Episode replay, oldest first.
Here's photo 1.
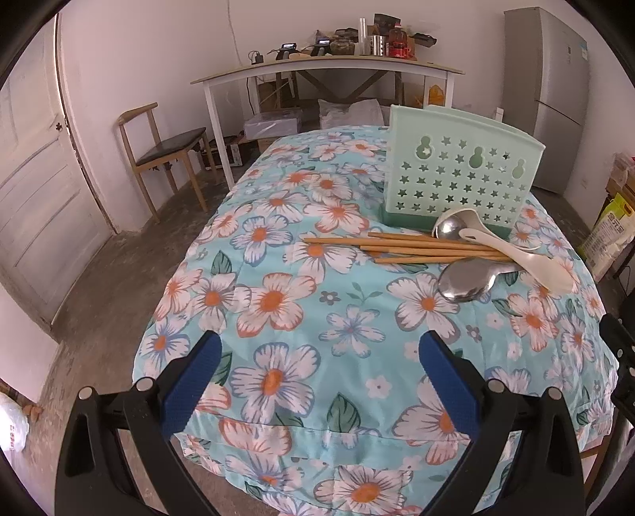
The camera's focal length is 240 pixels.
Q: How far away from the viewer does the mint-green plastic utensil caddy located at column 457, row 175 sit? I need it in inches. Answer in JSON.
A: {"value_in": 8.2}
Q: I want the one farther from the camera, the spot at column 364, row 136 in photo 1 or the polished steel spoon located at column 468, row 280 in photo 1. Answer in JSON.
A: {"value": "spot at column 364, row 136 in photo 1"}
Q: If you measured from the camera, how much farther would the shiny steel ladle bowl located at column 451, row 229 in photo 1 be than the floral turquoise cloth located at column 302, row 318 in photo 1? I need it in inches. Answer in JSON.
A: {"value_in": 1.7}
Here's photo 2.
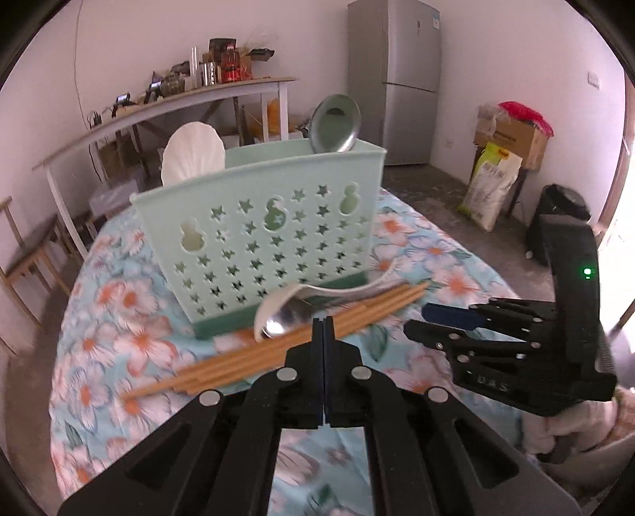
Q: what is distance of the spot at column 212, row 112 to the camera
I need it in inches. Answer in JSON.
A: {"value_in": 52.4}
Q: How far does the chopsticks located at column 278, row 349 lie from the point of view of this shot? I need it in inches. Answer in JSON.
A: {"value_in": 7.1}
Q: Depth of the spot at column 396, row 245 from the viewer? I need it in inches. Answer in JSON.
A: {"value_in": 11.3}
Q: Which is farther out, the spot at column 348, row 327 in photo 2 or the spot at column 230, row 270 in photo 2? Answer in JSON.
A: {"value": "spot at column 348, row 327 in photo 2"}
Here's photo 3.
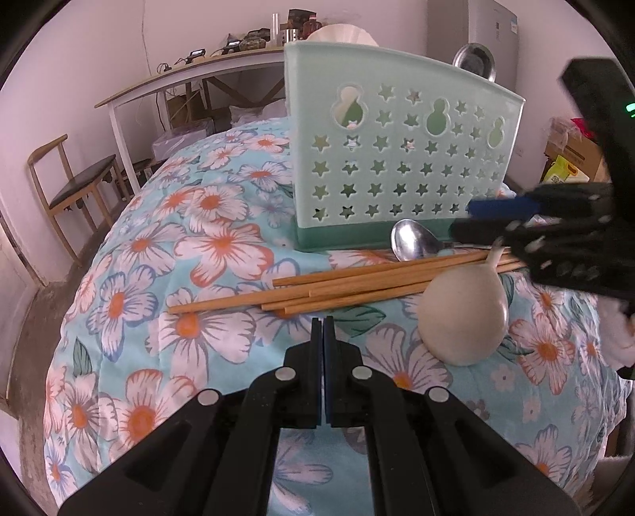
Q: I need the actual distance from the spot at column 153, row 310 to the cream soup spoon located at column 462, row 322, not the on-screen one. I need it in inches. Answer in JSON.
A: {"value_in": 6.6}
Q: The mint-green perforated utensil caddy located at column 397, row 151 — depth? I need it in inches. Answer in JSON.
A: {"value_in": 5.1}
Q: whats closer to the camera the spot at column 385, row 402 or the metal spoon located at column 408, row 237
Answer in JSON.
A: {"value": "spot at column 385, row 402"}
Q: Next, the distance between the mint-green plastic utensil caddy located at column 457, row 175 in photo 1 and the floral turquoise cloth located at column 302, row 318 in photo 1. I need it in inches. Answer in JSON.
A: {"value_in": 8.1}
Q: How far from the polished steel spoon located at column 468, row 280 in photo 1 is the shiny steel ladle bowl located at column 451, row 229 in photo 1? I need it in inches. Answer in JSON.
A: {"value_in": 2.5}
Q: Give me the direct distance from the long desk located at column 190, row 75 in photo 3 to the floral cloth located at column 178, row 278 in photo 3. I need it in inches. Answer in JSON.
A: {"value_in": 36.2}
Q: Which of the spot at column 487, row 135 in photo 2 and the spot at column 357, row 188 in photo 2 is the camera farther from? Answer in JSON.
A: {"value": "spot at column 487, row 135 in photo 2"}
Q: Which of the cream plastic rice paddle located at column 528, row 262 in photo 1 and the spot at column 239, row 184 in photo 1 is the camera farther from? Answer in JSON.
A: {"value": "spot at column 239, row 184 in photo 1"}
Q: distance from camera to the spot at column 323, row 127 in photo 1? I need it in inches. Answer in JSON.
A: {"value_in": 45.8}
